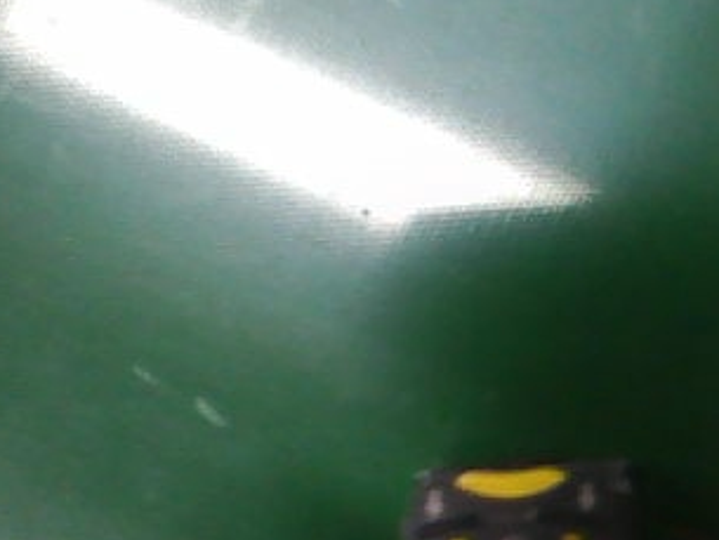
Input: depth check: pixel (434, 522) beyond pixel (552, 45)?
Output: no
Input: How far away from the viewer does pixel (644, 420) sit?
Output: Depth: 167mm.
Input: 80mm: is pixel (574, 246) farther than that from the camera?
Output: yes
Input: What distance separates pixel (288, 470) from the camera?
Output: Estimated at 175mm.
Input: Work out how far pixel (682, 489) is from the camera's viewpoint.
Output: It's roughly 166mm from the lens.
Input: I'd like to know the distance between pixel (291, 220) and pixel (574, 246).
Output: About 42mm apart.
